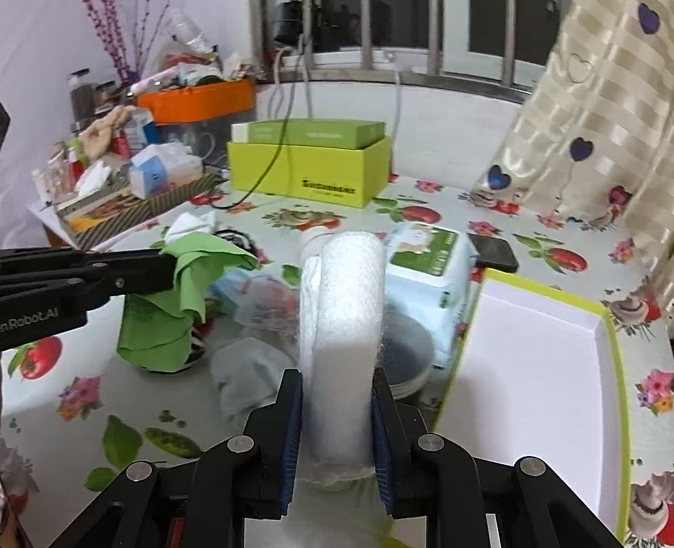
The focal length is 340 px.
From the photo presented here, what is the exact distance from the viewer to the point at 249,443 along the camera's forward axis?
0.247 ft

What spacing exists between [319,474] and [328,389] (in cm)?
3.8

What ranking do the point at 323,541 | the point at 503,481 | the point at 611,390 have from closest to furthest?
the point at 503,481
the point at 323,541
the point at 611,390

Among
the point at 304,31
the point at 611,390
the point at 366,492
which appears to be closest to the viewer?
the point at 366,492

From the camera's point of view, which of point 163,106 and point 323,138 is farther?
point 163,106

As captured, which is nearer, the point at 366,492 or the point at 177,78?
the point at 366,492

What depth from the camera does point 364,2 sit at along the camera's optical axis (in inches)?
19.97

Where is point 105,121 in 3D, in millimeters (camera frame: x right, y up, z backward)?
(-612, 418, -678)

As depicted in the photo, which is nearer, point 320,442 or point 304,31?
point 320,442

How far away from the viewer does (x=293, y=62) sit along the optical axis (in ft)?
2.191

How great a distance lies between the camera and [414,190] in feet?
2.009

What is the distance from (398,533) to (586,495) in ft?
0.467

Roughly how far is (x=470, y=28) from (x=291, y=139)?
435mm

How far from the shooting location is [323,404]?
0.340ft

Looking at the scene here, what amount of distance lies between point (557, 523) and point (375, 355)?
0.261 ft

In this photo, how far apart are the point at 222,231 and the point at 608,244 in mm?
588

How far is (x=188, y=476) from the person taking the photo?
6.7 centimetres

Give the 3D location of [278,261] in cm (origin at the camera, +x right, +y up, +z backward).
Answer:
(-7.0, 1.5, -40.3)

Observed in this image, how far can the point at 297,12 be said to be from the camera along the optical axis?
2.007 feet

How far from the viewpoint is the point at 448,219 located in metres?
0.511

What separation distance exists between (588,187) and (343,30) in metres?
0.599

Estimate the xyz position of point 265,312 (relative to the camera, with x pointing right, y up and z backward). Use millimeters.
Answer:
(-57, -30, -261)

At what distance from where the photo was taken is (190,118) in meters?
0.617
